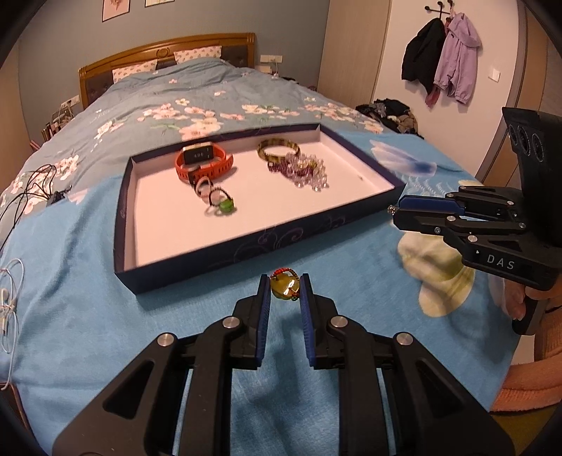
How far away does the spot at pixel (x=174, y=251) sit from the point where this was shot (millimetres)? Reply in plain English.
The spot at pixel (x=174, y=251) appears at a camera distance of 168 mm.
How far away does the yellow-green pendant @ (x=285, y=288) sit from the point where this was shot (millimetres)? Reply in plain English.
The yellow-green pendant @ (x=285, y=288) appears at a camera distance of 120 mm.
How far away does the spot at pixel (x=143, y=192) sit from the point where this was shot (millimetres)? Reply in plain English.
The spot at pixel (x=143, y=192) appears at a camera distance of 216 mm.
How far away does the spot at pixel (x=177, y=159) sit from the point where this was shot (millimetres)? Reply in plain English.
The spot at pixel (x=177, y=159) appears at a camera distance of 236 mm.
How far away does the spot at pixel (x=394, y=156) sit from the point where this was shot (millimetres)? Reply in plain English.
The spot at pixel (x=394, y=156) appears at a camera distance of 348 mm.
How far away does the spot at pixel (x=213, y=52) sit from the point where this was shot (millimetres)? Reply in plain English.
The spot at pixel (x=213, y=52) appears at a camera distance of 1377 mm.
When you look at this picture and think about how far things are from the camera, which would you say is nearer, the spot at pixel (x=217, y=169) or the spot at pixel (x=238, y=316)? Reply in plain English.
Looking at the spot at pixel (x=217, y=169) and the spot at pixel (x=238, y=316), the camera sits closer to the spot at pixel (x=238, y=316).
